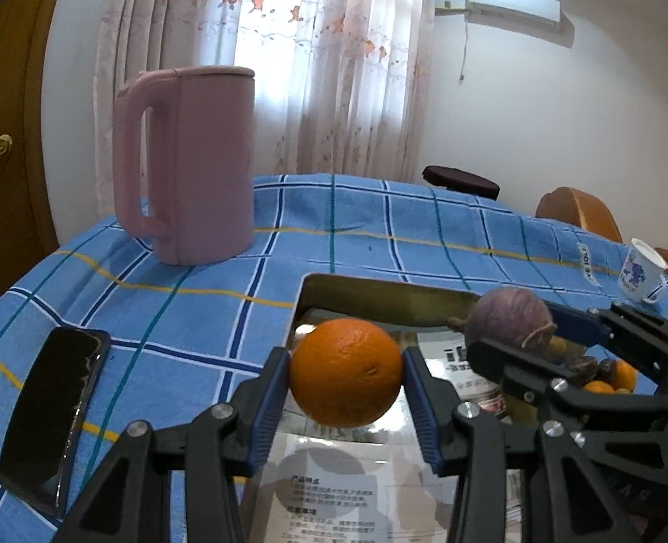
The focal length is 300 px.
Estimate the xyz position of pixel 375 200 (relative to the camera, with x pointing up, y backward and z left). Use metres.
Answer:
(0.101, -0.412, -0.059)

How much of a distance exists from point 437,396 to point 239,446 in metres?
0.060

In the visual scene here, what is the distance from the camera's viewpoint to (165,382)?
0.168 m

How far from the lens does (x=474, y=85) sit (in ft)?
6.338

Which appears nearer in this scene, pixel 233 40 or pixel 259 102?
pixel 233 40

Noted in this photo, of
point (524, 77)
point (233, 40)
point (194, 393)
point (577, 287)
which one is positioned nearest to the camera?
point (194, 393)

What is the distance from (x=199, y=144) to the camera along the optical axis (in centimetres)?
25.0

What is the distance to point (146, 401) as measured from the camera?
152mm

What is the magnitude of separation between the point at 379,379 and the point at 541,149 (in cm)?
264.5

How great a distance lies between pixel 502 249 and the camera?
15.56 inches

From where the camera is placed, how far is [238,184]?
0.303 meters

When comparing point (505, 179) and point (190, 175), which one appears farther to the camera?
point (505, 179)

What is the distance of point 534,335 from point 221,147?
11.84 inches

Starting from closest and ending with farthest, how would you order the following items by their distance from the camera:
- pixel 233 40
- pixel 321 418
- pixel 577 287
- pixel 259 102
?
pixel 321 418 < pixel 577 287 < pixel 233 40 < pixel 259 102

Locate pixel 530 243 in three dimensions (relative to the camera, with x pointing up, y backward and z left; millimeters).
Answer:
(48, -401, -317)

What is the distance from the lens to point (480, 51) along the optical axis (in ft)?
5.729

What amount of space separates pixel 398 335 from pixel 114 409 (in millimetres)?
224

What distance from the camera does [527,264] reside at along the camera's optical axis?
14.94 inches

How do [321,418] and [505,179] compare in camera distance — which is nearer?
[321,418]

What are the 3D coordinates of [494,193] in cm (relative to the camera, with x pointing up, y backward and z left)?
(56.8, -184.6, -114.7)

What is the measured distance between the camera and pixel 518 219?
410 mm

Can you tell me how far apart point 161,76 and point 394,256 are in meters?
0.325

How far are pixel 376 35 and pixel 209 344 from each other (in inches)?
73.63
